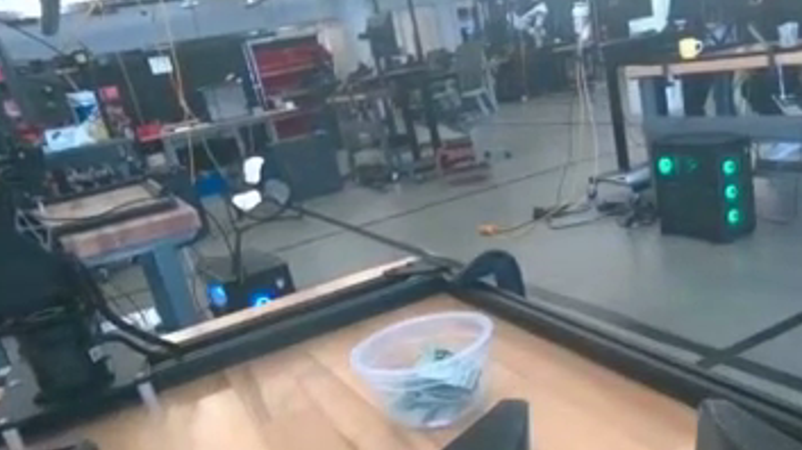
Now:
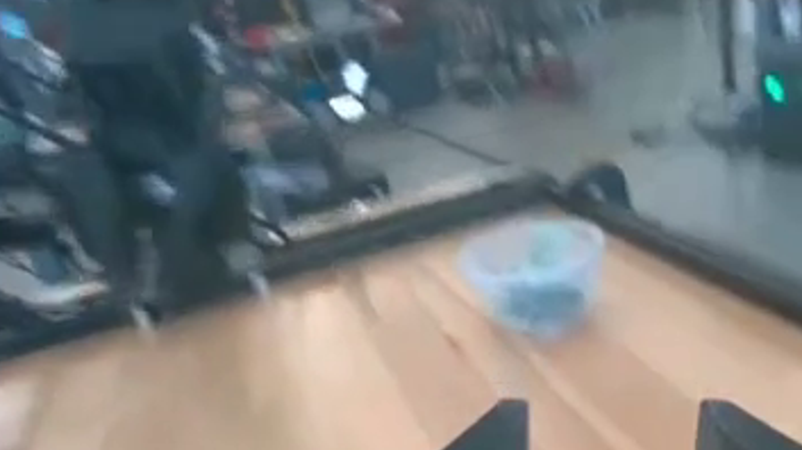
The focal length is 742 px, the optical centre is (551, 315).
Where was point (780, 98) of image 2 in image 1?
[670, 172]
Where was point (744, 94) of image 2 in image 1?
[637, 169]
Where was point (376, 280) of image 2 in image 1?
[269, 382]
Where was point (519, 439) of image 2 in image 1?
on the gripper
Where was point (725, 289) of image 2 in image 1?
[615, 369]
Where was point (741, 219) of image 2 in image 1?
[643, 288]
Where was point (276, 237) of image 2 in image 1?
[157, 343]
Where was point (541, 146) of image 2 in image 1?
[445, 227]
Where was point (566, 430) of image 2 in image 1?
out of view
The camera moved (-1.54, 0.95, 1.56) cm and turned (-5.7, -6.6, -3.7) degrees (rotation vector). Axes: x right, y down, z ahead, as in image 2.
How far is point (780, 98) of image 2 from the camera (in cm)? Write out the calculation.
Match in image 1: (670, 172)
Lens distortion: small
With the camera's turn undone = (670, 172) rotated by (5.7, 6.6, 3.7) degrees = (776, 100)
Shift in x = 776 − 780 = -4 px, too small to triangulate
Estimated depth ≈ 331.2 cm
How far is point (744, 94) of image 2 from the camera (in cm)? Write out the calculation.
Match in image 1: (637, 169)
Lens distortion: small
With the camera's turn undone = (637, 169) rotated by (5.7, 6.6, 3.7) degrees = (741, 96)
Shift in x = 741 − 744 = -3 px, too small to triangulate
Estimated depth ≈ 375.9 cm
